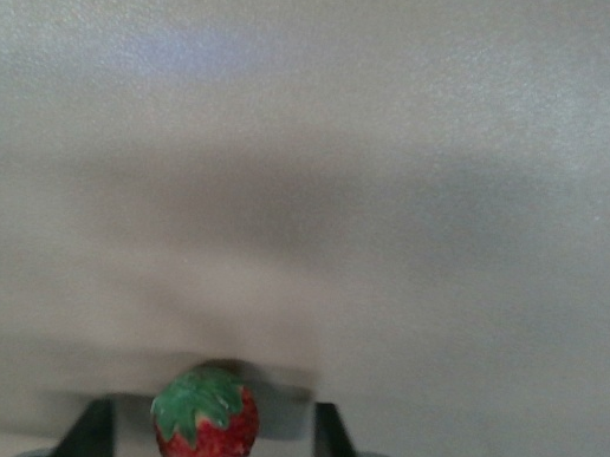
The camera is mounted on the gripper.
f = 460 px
### Self-check: in my camera frame, up or down to aim at the strawberry?
1. down 2. up
2

### Relative to the gripper, how far over to the left or right is the strawberry (m)?
0.002 m left

### Could you estimate how far the strawberry is from the camera?
1. 0.128 m 2. 0.199 m
1

